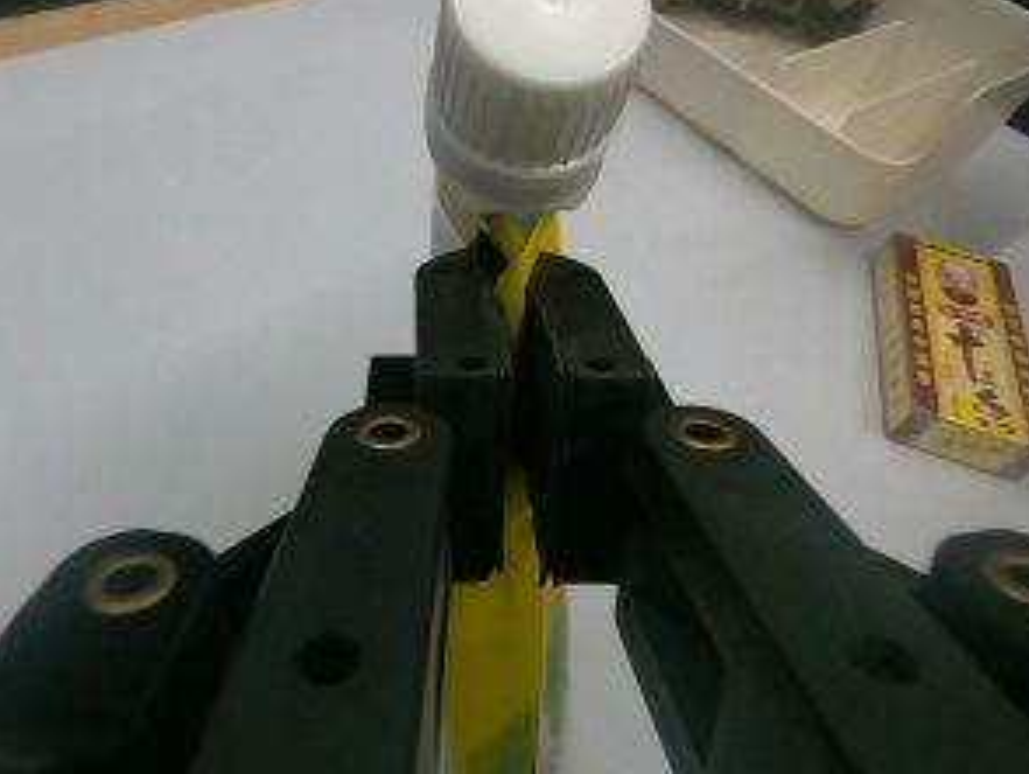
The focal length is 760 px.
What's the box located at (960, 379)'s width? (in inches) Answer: About 2.5 in.
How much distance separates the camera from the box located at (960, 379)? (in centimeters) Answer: About 32.8 cm.
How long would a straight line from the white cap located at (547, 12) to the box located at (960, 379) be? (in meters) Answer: About 0.323 m.
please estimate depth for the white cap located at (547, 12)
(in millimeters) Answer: About 88 mm.
